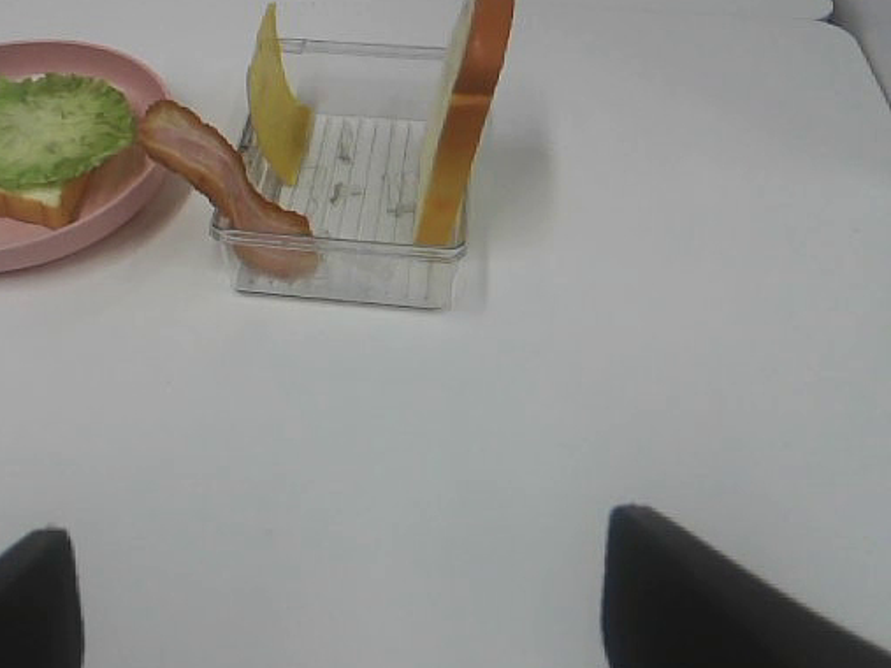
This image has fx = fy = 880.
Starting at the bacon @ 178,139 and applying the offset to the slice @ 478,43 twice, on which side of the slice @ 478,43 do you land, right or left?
right
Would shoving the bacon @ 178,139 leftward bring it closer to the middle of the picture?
no
